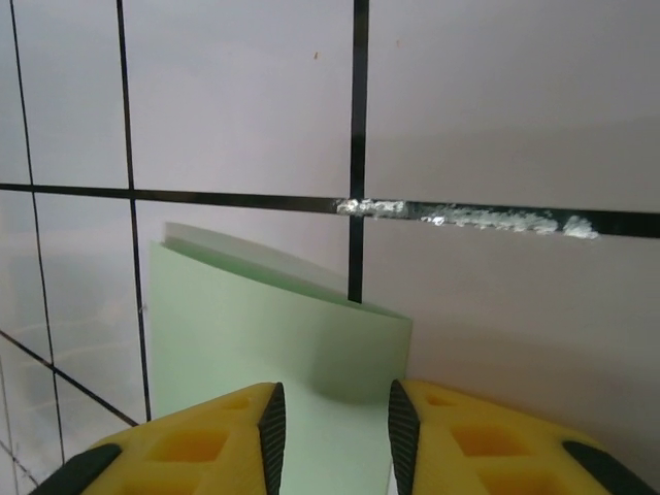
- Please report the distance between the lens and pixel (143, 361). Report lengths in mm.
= 164
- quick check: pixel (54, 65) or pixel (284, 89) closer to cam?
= pixel (284, 89)
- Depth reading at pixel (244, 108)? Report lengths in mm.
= 111
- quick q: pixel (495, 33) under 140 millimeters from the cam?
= yep
